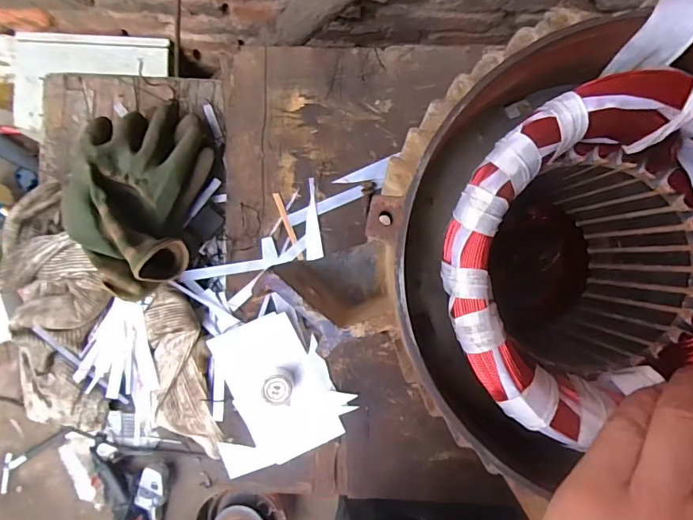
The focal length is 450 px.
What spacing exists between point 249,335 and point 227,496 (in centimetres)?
104.8

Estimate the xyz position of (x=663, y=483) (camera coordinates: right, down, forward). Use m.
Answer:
(0.118, 0.084, 0.176)

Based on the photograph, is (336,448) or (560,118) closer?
(560,118)

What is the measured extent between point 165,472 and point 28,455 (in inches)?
17.76

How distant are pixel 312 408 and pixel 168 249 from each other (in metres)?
0.23

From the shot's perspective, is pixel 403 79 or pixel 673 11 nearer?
pixel 673 11

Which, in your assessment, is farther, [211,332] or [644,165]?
[211,332]

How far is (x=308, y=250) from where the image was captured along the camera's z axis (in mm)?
487

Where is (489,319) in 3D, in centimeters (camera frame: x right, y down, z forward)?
(6.7, 2.8, 21.7)

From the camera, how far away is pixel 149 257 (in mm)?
395

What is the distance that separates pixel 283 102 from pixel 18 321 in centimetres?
35.0

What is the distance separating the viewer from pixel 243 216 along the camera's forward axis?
1.571 ft

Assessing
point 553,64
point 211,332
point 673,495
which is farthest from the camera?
point 211,332

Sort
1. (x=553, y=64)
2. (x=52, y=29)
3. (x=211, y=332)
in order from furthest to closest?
(x=52, y=29) > (x=211, y=332) > (x=553, y=64)

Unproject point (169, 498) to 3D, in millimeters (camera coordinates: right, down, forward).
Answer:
(-533, 717, 1346)

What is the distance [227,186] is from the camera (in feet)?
1.57

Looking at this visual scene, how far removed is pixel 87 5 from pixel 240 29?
0.872 ft

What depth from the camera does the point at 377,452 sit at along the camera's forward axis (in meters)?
0.48

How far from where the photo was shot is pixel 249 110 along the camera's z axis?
0.48 metres

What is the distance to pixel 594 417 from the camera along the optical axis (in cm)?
21.4

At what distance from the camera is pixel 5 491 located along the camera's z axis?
4.568ft

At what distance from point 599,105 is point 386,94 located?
0.31m

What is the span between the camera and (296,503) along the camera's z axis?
1430 millimetres
